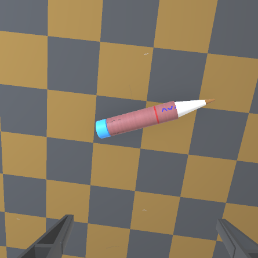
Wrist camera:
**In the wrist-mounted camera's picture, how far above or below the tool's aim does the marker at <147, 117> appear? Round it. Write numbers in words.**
three centimetres up

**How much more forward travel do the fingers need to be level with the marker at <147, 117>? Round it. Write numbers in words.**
nine centimetres

